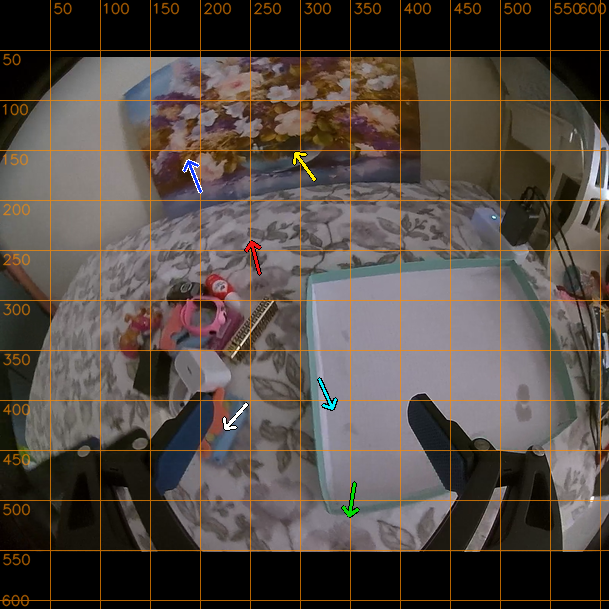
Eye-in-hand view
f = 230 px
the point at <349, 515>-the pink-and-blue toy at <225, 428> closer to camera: The point at <349, 515>
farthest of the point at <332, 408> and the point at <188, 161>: The point at <188, 161>
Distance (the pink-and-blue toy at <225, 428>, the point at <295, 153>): 46.2 centimeters
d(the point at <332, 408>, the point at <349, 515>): 10.3 centimeters
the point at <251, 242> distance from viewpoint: 34.0 centimeters
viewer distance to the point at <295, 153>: 36.3 centimeters
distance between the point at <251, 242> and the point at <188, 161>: 27.8 centimeters
